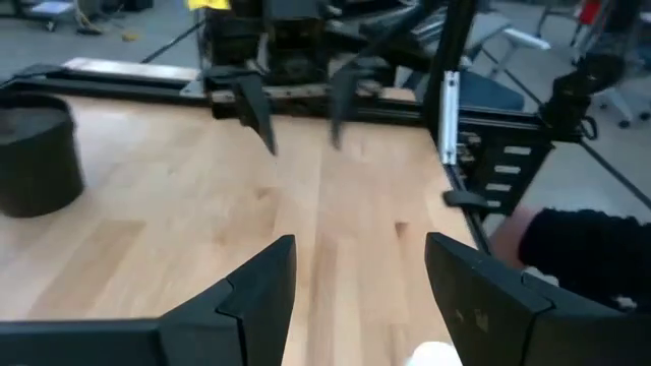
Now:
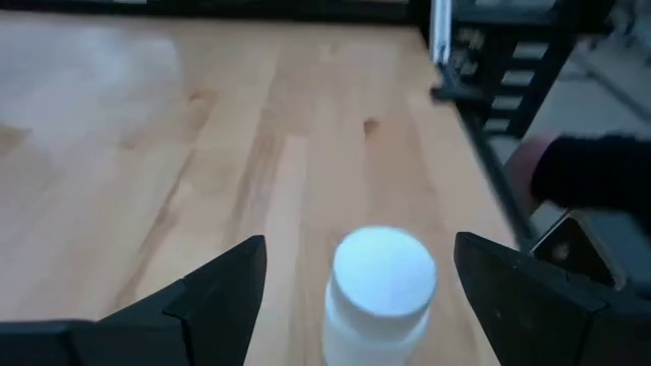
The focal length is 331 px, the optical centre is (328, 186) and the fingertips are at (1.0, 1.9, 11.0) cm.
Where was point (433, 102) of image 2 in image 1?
[445, 205]
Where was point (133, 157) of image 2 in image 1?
[225, 252]
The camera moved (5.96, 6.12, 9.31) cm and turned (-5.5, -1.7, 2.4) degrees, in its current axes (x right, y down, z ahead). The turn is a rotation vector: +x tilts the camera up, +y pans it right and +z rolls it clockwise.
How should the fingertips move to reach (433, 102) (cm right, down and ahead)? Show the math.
In image 1: (445, 205)
Lens distortion: small
Corrected for the turn = (445, 205) rotated by (5.5, 1.7, -2.4) degrees = (456, 168)
Parallax in y = 168 - 102 = 66 px
Pixels from centre = 168 - 186 = -18 px
Depth = (focal length · move down - pixels from centre · move ahead) / parallax = (331 · 6.12 - (-18) · 9.31) / 66 = (2025.72 - (-167.58)) / 66 = 2193.3 / 66 = 33.2 cm
Right of the camera = (x - centre x) · depth / focal length = (433 - 328) · 33.2 / 331 = 10.5 cm
Down from the camera = (y - centre y) · depth / focal length = (102 - 186) · 33.2 / 331 = -8.4 cm
From the fingertips = (right, down, depth) - fingertips = (10.5, -8.4, 33.2) - (1.0, 1.9, 11.0) = (9.5, -10.3, 22.2) cm
Between the fingers? no
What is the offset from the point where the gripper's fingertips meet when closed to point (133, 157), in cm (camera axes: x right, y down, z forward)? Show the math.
In image 1: (225, 252)
Lens distortion: small
Corrected for the turn = (225, 252) rotated by (5.5, 1.7, -2.4) degrees = (239, 223)
Parallax in x = 239 - 133 = 106 px
Pixels from centre = 239 - 328 = -89 px
Depth = (focal length · move right - pixels from centre · move ahead) / parallax = (331 · 5.96 - (-89) · 9.31) / 106 = (1972.76 - (-828.59)) / 106 = 2801.35 / 106 = 26.4 cm
Right of the camera ≈ -15.7 cm
Down from the camera ≈ -2.4 cm
From the fingertips = (right, down, depth) - fingertips = (-15.7, -2.4, 26.4) - (1.0, 1.9, 11.0) = (-16.7, -4.3, 15.4) cm
Between the fingers? no
